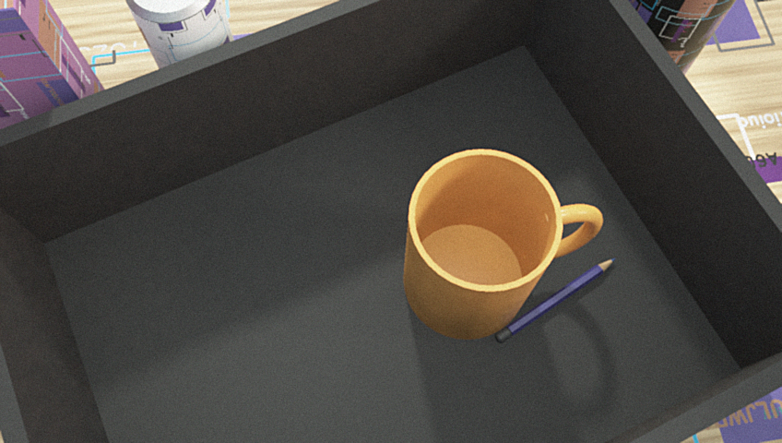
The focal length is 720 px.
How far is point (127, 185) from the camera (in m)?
0.478
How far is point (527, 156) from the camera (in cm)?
52.4
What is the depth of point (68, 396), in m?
0.410
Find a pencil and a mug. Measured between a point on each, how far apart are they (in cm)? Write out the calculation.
Pencil: pixel (551, 302), depth: about 47.5 cm
Mug: pixel (483, 241), depth: about 49.4 cm
Offset across the image: about 5.8 cm
Depth offset = 49.4 - 47.5 = 1.9 cm
Distance = sqrt(offset across the image^2 + depth offset^2) = sqrt(5.8^2 + 1.9^2) = 6.1 cm
